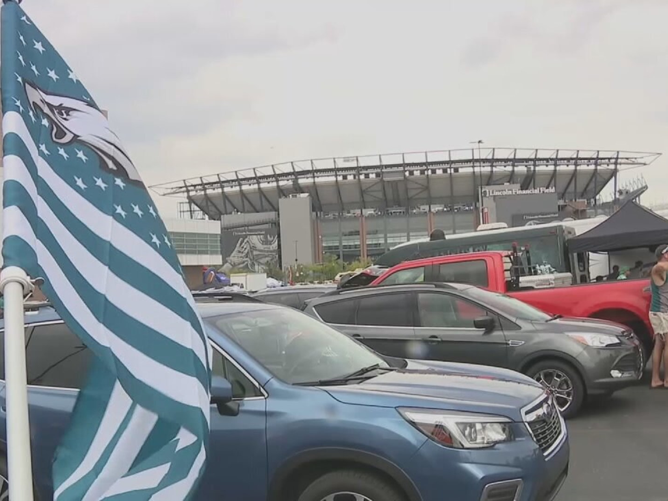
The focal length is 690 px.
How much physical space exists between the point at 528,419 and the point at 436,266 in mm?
7825

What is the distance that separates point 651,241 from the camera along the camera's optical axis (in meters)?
12.8

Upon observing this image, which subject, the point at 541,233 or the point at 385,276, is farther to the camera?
the point at 541,233

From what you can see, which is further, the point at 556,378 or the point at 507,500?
the point at 556,378

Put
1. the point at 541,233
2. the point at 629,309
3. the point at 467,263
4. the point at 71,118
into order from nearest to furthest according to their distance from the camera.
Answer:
1. the point at 71,118
2. the point at 629,309
3. the point at 467,263
4. the point at 541,233

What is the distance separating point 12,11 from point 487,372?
3708mm

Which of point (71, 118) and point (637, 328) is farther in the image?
point (637, 328)

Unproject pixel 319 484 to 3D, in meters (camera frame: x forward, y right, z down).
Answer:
(3.69, -0.08, 1.25)

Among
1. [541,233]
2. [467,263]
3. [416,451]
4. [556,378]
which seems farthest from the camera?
[541,233]

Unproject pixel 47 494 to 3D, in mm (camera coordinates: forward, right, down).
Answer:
(4209, -1769, 1509)

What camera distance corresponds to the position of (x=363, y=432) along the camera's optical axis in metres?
3.63

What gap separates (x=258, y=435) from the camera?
3.83 metres

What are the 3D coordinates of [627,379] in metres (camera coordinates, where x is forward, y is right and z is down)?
(7.59, 3.17, 1.39)

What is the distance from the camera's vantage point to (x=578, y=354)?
7548 mm

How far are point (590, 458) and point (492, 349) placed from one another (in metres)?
1.91

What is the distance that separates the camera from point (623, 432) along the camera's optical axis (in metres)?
6.91

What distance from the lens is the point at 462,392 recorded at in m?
4.00

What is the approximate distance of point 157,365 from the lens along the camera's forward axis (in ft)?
8.01

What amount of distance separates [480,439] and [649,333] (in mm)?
7309

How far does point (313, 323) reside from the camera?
5213 mm

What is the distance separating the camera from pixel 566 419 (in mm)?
7634

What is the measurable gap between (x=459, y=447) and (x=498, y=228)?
1540cm

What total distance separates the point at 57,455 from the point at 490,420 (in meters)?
2.24
